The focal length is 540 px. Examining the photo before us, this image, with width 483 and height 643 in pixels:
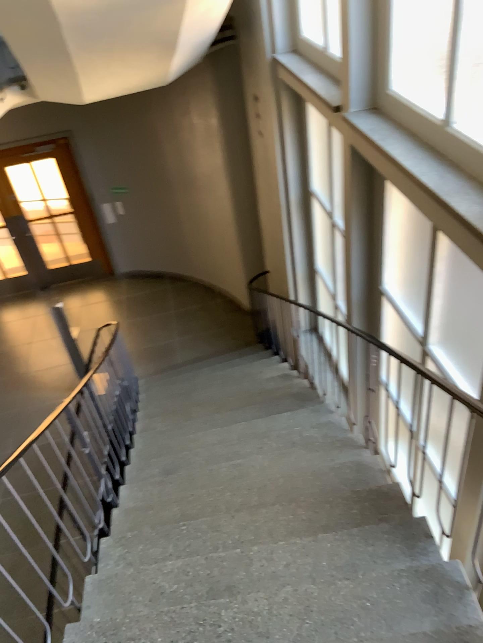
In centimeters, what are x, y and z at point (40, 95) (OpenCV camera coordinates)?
(-166, -182, 446)

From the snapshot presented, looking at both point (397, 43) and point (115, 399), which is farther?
point (115, 399)

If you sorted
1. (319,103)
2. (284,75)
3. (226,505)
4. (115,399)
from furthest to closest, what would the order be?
(115,399) → (284,75) → (319,103) → (226,505)

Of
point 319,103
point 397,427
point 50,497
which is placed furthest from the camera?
point 397,427

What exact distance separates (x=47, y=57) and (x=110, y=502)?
2.98 m

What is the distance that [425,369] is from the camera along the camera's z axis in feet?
9.85

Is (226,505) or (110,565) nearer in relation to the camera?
(110,565)

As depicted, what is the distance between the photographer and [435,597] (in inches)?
81.0

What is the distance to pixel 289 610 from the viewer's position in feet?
6.90

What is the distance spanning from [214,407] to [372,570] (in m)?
2.67

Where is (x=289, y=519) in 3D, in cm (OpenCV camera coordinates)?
(25, 105, 274)

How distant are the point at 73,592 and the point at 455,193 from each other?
234cm

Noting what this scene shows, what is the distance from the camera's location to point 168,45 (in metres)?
3.88

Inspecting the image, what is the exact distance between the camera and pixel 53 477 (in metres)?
2.45

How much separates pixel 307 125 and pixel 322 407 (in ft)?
7.33

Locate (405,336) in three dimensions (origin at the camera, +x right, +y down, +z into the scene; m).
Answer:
(1.00, 0.13, 3.26)

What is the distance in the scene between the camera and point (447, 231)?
2055 millimetres

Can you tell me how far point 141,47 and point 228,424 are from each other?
2.87m

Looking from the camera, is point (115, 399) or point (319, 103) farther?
point (115, 399)

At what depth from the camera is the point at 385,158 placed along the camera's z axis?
2496mm

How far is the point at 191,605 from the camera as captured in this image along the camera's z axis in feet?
7.19

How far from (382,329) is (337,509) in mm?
1334

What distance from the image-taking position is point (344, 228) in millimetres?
3443
